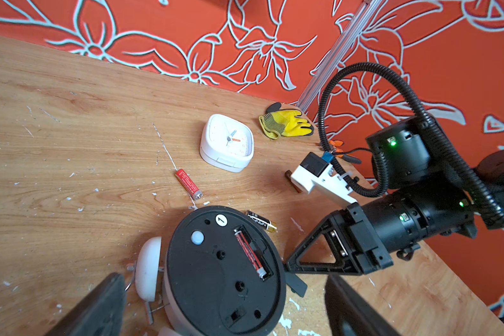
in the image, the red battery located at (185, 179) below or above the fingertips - above
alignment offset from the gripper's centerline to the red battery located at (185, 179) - 63mm left, 68mm down
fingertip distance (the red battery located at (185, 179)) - 219mm
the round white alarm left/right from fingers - 4mm left
